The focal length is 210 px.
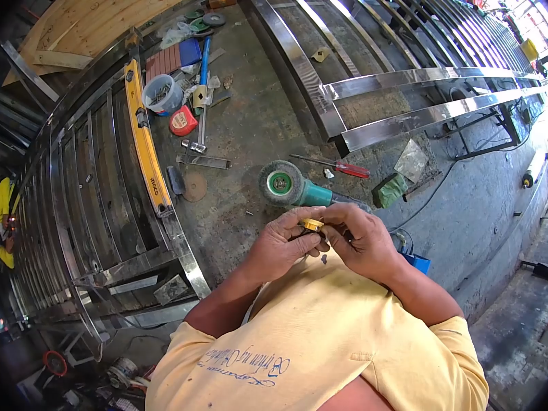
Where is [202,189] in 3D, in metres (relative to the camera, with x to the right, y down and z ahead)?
(-0.198, -0.044, 0.564)

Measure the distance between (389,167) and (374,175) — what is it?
0.055 meters

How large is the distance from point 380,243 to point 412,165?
439 millimetres

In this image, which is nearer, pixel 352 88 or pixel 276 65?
pixel 352 88

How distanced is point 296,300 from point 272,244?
85 millimetres

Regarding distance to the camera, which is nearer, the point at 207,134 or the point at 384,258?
the point at 384,258

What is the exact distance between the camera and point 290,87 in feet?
1.803

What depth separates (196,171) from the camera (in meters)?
0.568

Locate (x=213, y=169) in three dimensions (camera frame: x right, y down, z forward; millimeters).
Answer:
(-168, -98, 562)

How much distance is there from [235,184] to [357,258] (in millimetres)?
393

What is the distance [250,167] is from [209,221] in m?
0.185

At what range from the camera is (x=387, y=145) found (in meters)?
0.537

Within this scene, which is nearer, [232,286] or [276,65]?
[232,286]

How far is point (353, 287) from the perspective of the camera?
0.278m

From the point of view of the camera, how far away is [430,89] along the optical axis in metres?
1.145

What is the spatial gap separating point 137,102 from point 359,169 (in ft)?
2.277

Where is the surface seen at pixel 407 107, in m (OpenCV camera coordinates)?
(0.433, -0.316, 0.529)

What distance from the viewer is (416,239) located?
1.248 m

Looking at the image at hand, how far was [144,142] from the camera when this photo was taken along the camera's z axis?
48.9 cm

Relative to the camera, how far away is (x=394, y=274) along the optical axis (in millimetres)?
251

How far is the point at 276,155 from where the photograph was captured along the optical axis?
554 millimetres

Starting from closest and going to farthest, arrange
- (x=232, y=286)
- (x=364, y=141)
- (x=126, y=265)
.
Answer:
(x=232, y=286), (x=364, y=141), (x=126, y=265)

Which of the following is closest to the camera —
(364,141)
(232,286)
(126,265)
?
(232,286)
